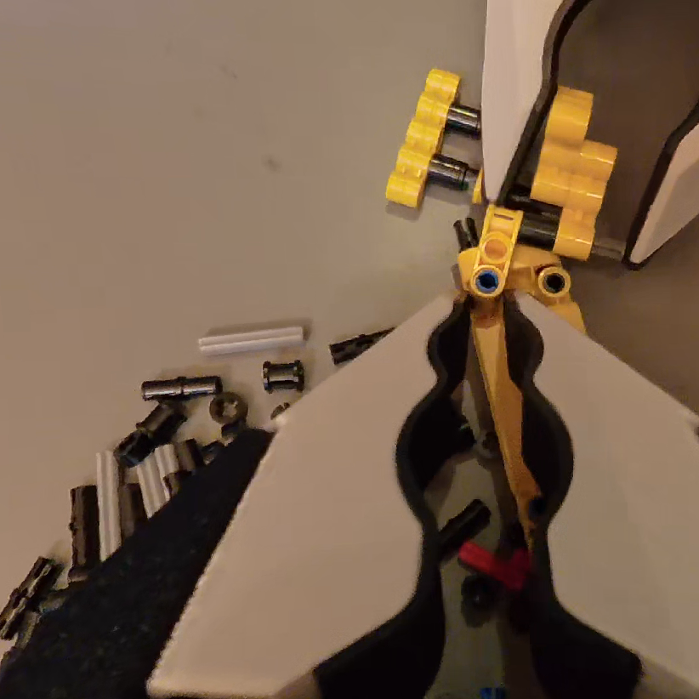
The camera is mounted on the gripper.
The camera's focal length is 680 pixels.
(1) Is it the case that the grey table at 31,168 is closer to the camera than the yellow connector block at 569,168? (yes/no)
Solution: No
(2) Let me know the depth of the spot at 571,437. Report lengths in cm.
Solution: Looks like 9 cm.
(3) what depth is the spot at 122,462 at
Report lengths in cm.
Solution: Approximately 16 cm.
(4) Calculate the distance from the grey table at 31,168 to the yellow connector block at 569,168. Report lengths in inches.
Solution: That's roughly 5 in.
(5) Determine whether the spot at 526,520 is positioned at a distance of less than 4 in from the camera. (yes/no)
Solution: No
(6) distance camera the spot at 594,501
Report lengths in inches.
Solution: Close to 3 in.
